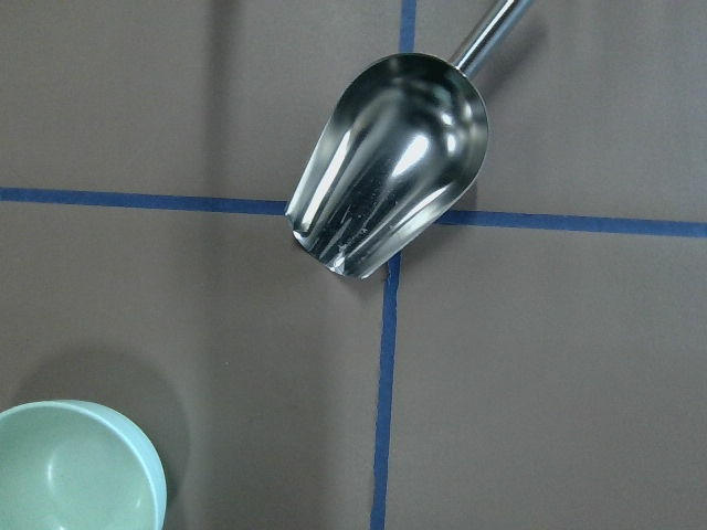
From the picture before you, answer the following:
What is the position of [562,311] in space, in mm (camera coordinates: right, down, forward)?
(140, 33, 345)

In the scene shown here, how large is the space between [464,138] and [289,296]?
0.16m

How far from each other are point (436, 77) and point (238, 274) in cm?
18.6

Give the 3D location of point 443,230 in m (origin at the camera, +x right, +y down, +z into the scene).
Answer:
(0.061, -0.023, 0.350)

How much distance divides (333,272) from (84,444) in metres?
0.22

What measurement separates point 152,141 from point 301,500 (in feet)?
0.90

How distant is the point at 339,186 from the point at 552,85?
6.27 inches

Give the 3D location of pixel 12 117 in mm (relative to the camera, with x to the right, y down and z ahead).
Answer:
(-250, -107, 371)

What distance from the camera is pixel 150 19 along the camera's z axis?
36.4cm

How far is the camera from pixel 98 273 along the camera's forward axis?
36.8 centimetres

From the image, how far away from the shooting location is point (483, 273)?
1.144ft

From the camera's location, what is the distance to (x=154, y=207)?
1.196 ft

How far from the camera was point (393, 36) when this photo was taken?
35.2cm

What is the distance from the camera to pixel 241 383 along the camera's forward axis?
361 millimetres

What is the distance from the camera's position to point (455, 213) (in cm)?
34.9

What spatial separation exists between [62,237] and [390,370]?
0.834 ft

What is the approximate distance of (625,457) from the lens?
34.3 cm

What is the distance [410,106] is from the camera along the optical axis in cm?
32.3

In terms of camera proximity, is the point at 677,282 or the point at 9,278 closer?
the point at 677,282

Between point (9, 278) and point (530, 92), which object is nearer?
point (530, 92)
